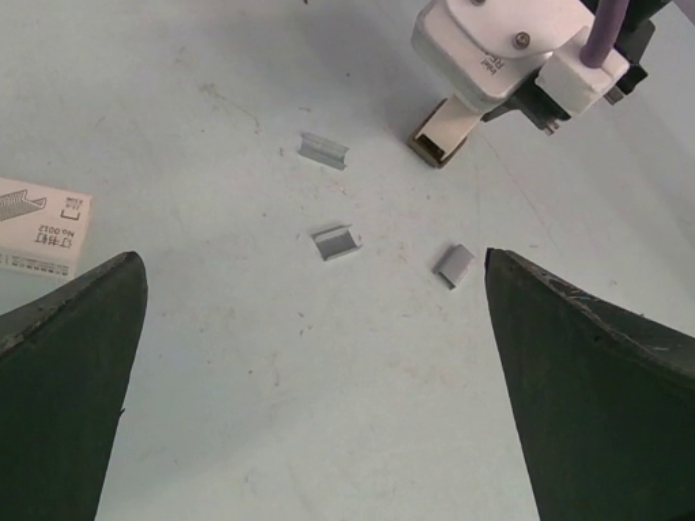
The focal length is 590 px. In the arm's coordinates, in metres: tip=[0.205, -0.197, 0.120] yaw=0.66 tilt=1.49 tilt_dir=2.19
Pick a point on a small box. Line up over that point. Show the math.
Small box: at (11, 225)
Where the gripper would land: (203, 388)
Error right in the picture ≈ -0.084 m
Error up in the picture ≈ 0.048 m
Picture right, in the arm's axes = (cos(yaw), sin(yaw)) = (cos(0.66), sin(0.66)) = (0.790, 0.613)
Picture up, in the arm's axes = (-sin(yaw), cos(yaw)) = (-0.613, 0.790)
Move = error right × picture right + error up × picture up = -0.084 × (0.790, 0.613) + 0.048 × (-0.613, 0.790) = (-0.096, -0.014) m
Target = tip + move = (0.205, -0.197) + (-0.096, -0.014) = (0.109, -0.211) m
Length of the move = √((-0.096)² + (-0.014)²) = 0.097 m
Already lined up (within 0.02 m)? 0.097 ≥ 0.02, so no
